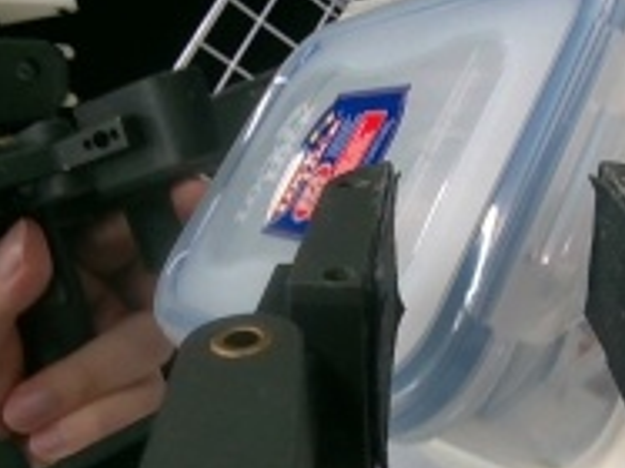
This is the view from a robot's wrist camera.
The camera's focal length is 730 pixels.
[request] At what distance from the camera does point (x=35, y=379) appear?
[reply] About 25.3 cm
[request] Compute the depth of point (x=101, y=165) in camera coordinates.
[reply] About 20.7 cm
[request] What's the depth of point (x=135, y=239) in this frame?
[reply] About 26.6 cm
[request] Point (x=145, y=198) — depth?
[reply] About 25.8 cm
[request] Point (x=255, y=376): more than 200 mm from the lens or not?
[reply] No
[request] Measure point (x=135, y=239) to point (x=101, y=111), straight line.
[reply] About 7.3 cm
